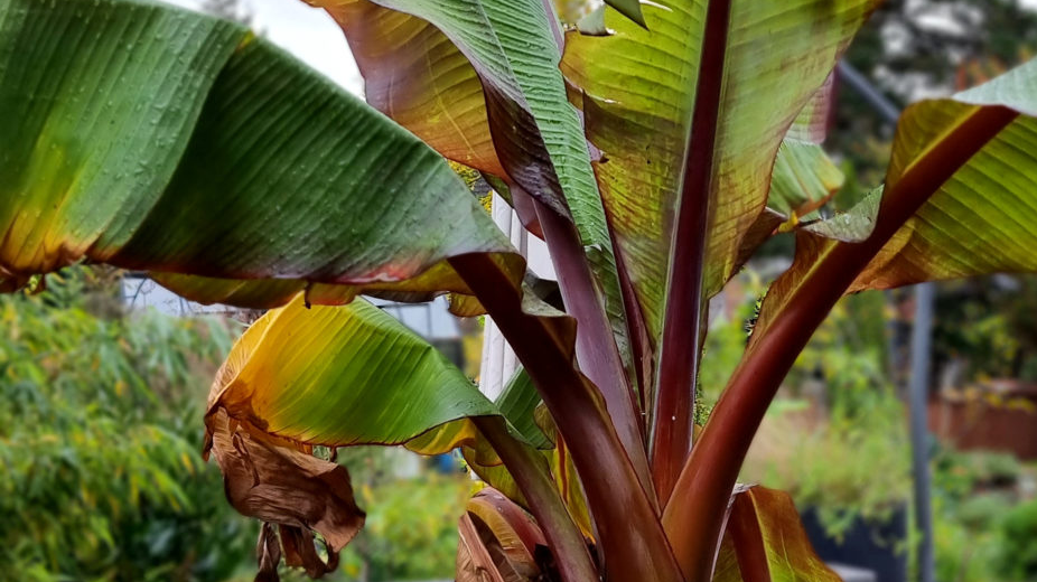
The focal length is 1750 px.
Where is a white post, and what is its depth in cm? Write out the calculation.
Position in the image: (492, 337)
Endpoints: (492, 399), (512, 209)
Size in pixels = sqrt((512 - 492)^2 + (399 - 209)^2) = 191 px
Actual size ≈ 39.4 cm
Distance from the camera = focal length * actual size / size in pixels = 1750 * 39.4 / 191 = 361.0 cm
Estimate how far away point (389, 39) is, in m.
3.38
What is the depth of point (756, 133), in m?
3.34
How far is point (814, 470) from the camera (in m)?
5.28
